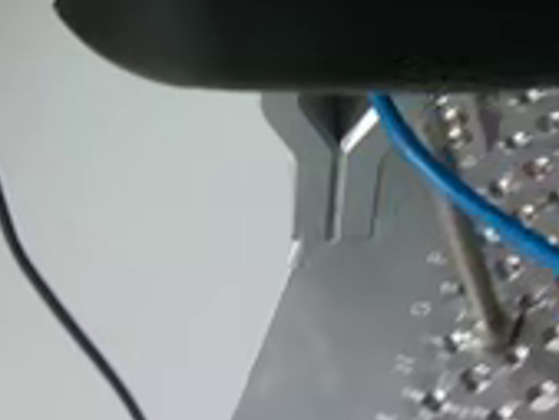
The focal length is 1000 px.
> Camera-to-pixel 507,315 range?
I'd say 31.6 cm.
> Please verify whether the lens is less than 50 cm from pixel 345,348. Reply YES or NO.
YES
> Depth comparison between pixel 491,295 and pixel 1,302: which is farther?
It's pixel 1,302.
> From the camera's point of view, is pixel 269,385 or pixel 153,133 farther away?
Pixel 153,133, I'd say.
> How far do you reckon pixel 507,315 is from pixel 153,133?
Around 105.9 cm.
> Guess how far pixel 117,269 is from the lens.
Roughly 123.3 cm.
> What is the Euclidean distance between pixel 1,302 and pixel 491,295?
About 107.2 cm.
